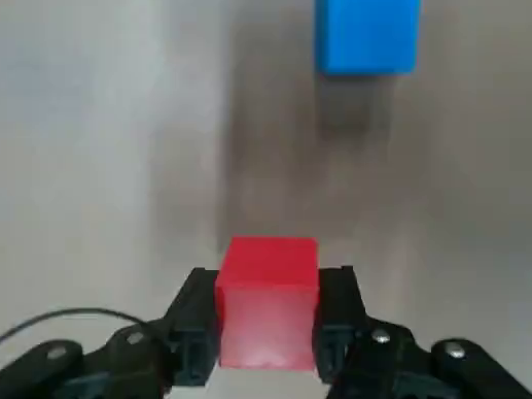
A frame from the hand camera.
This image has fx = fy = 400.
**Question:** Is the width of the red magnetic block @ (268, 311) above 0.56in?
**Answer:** yep

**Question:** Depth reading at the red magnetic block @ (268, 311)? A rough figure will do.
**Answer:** 5in

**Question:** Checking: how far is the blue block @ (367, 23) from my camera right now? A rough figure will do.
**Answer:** 6in

